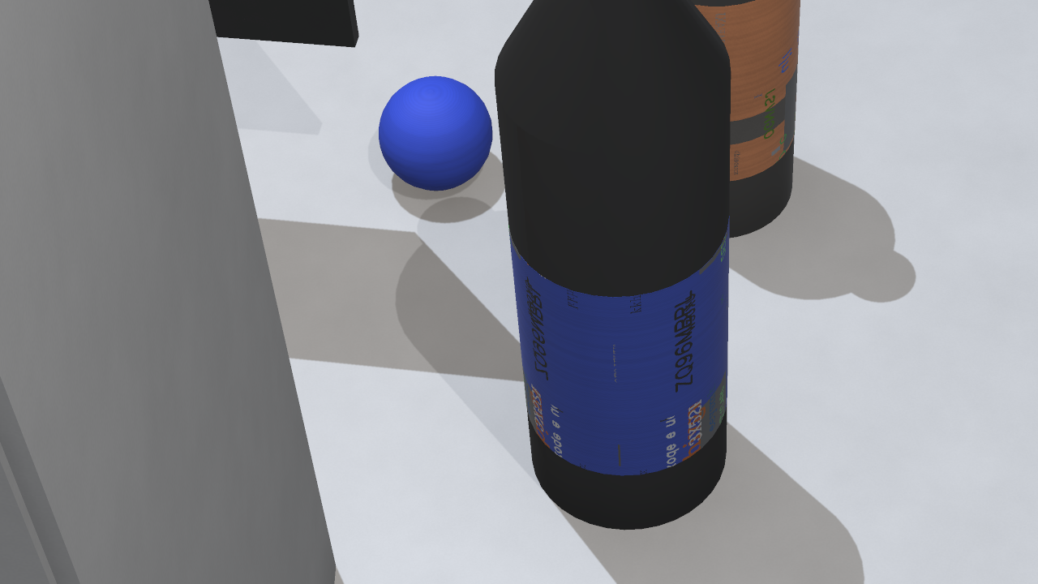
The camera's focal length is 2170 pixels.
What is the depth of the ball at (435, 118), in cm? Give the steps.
Real size ≈ 5.6 cm
Edges: (435, 76), (435, 190)
Apparent size = 190 − 76 = 114 px
Depth = focal length × real size / apparent size = 2170 × 5.6 / 114 = 106.6 cm
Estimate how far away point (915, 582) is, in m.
0.923
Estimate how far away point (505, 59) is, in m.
0.801
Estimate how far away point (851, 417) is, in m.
0.984
